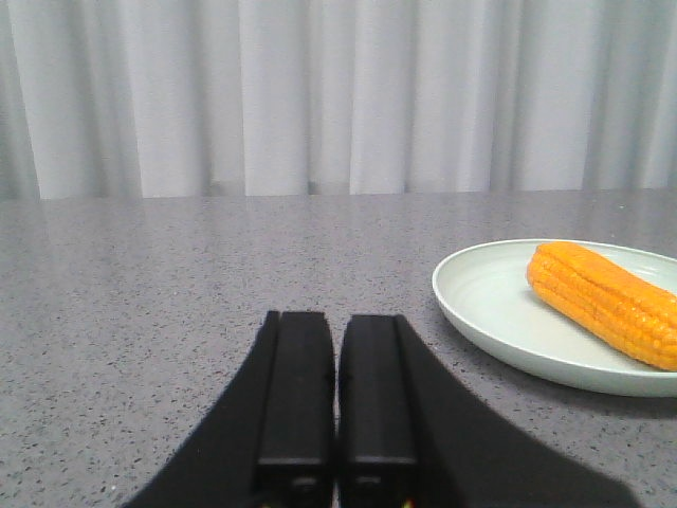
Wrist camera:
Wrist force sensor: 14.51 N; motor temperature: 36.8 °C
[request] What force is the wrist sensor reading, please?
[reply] The wrist force sensor is reading 14.51 N.
[request] How far away from the viewer does the plate at <497, 319> sit, in inches? Roughly is fine.
[reply] ~14 inches
[request] Estimate the camera's range to pixel <237, 201>. Use inches. Roughly is fine.
[reply] ~27 inches
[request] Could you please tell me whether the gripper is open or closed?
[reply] Closed, or nearly so.
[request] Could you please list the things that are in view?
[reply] In view are a pale plate, an orange-yellow item resembling corn, a speckled grey surface, a white curtain-like backdrop and two dark gripper fingers.
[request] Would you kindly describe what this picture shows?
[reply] A robot's dark gripper points out over a speckled grey surface, with a yellow-orange corn cob toy or vegetable on a pale round plate to the right and a white pleated curtain behind.
[request] Would you say pixel <383, 59> is behind pixel <374, 380>, depth-wise, from the camera's view? Answer yes or no.
[reply] yes
